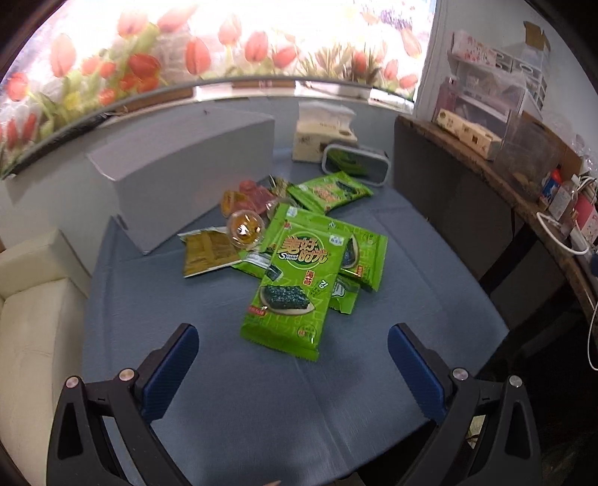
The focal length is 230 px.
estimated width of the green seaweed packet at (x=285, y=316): 7.0 centimeters.
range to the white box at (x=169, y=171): 23.8 centimeters.
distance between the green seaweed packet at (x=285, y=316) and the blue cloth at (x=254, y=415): 10.0 centimeters.
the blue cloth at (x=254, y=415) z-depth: 16.7 centimeters.
